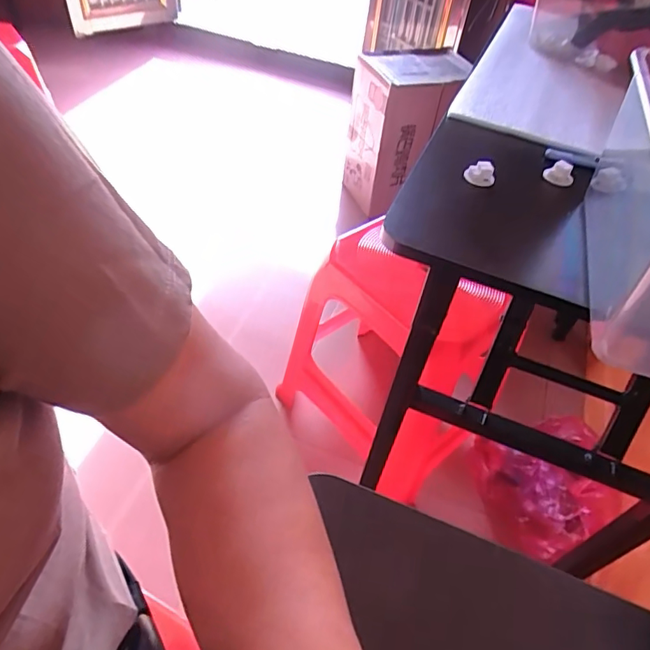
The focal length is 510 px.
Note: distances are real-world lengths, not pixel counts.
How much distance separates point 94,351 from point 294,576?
0.129m

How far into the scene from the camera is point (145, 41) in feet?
7.438

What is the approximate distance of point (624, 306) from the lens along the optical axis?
38.3cm

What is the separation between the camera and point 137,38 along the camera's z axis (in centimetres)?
229.6

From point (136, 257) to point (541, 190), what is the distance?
523mm

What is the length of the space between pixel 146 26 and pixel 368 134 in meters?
1.285

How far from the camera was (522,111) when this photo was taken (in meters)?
0.700

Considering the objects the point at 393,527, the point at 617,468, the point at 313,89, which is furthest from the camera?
the point at 313,89

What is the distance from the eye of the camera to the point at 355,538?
0.294 metres

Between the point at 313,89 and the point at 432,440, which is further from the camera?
the point at 313,89

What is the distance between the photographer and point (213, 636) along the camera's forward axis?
0.739ft

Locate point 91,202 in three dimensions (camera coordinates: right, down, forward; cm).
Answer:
(-9.0, -4.7, 19.7)

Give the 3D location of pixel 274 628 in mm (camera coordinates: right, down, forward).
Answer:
(-21, 124, 209)

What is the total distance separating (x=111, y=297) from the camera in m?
0.203

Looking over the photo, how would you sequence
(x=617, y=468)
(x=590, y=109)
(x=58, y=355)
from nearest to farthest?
(x=58, y=355), (x=617, y=468), (x=590, y=109)

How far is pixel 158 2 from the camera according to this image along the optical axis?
2139mm

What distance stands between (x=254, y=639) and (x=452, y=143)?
0.588 meters

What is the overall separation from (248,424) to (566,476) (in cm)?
101.2

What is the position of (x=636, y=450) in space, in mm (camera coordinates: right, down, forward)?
(535, 215, 876)

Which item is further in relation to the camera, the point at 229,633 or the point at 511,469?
the point at 511,469

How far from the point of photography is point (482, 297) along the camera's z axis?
82.7 centimetres

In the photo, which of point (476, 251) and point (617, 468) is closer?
point (476, 251)

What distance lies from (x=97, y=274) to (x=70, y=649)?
10.27 inches
